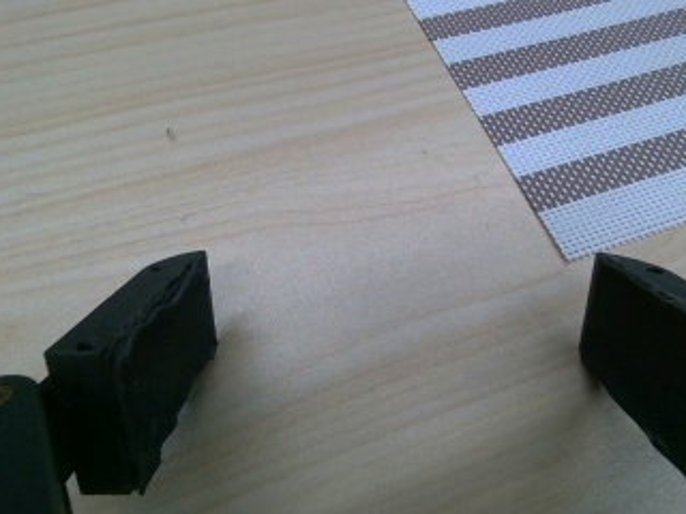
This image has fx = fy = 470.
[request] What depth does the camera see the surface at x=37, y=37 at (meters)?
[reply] 0.153 meters
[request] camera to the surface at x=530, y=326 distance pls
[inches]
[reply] 4.0 inches
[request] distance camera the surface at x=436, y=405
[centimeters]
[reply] 9.5 centimeters
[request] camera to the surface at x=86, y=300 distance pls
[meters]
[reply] 0.109 meters
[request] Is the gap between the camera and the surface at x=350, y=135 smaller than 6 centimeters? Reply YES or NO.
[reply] NO
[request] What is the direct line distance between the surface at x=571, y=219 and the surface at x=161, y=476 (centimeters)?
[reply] 10.9 centimeters
